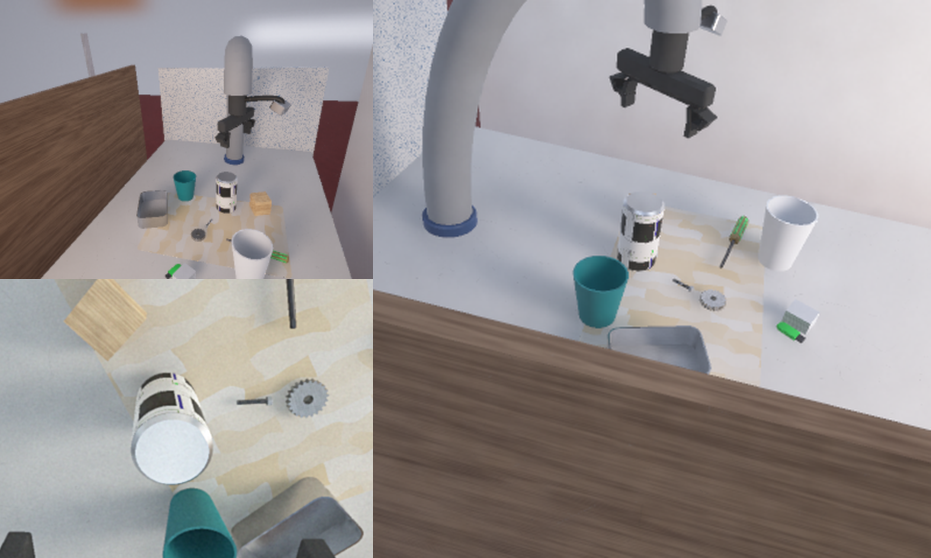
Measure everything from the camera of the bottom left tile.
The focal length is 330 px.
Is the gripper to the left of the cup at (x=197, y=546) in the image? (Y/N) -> Y
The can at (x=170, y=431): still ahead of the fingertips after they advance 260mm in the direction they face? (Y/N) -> N
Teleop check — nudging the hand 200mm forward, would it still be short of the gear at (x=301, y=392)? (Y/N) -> Y
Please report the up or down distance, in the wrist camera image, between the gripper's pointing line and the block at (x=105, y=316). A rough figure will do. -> up by 70mm
